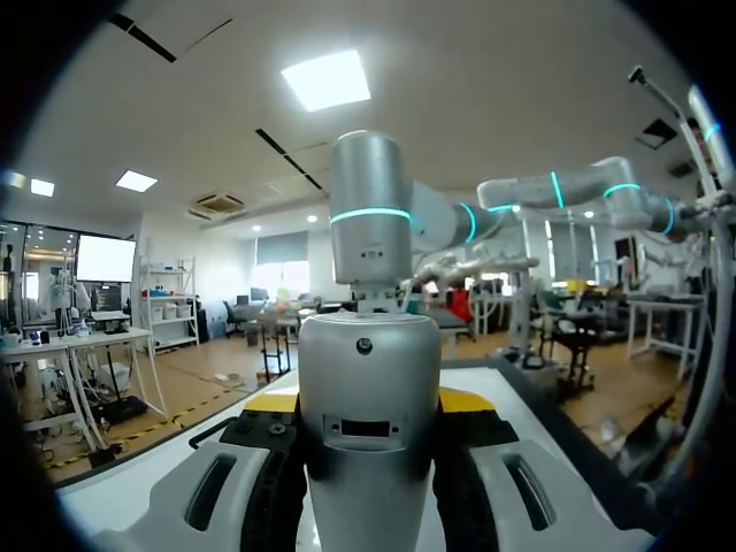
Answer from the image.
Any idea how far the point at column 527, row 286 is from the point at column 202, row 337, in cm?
Looks like 549.3 centimetres.
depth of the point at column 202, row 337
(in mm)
Close to 4067 millimetres.
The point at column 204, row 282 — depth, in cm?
437.4 centimetres or so.
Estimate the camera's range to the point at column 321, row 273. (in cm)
508.4 centimetres, roughly.
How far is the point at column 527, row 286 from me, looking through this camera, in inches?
The depth is 74.9 inches.
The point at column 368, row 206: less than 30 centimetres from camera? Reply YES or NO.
YES.
